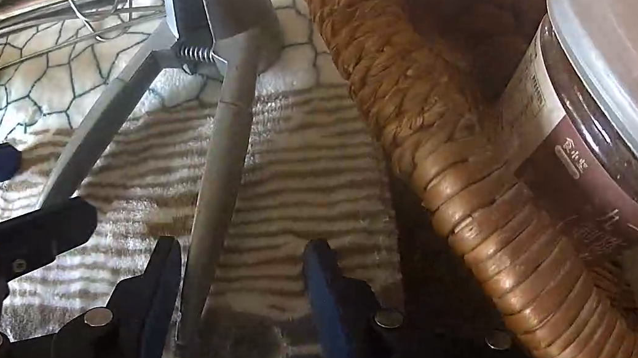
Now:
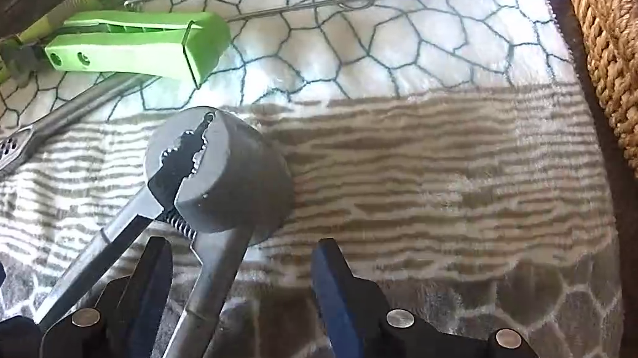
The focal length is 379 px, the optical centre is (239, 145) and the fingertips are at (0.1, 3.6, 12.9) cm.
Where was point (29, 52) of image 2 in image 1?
out of view
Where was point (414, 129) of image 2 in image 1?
[117, 155]
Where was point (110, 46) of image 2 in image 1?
out of view
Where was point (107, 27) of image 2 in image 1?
out of view
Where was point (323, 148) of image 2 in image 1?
[37, 176]
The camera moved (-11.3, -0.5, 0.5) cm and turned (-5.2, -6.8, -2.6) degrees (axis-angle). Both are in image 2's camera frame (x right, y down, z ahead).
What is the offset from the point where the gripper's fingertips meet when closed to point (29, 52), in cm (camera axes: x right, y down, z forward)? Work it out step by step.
Same point in image 1: out of view, so can't triangulate
Depth by eye ≈ 22.8 cm
Right of the camera ≈ -14.6 cm
Down from the camera ≈ -6.5 cm
Offset = (right, down, depth) − fingertips = (-14.6, -6.5, 22.8) − (0.1, 3.6, 12.9) = (-14.7, -10.1, 9.9) cm
If I closed now, would that point be between the fingertips? no
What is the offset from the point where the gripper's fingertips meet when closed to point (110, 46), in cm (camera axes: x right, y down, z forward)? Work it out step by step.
Same point in image 1: out of view, so can't triangulate
Depth by eye ≈ 18.0 cm
Right of the camera ≈ -6.6 cm
Down from the camera ≈ -5.0 cm
Offset = (right, down, depth) − fingertips = (-6.6, -5.0, 18.0) − (0.1, 3.6, 12.9) = (-6.7, -8.6, 5.1) cm
If I closed now, would that point be between the fingertips? no
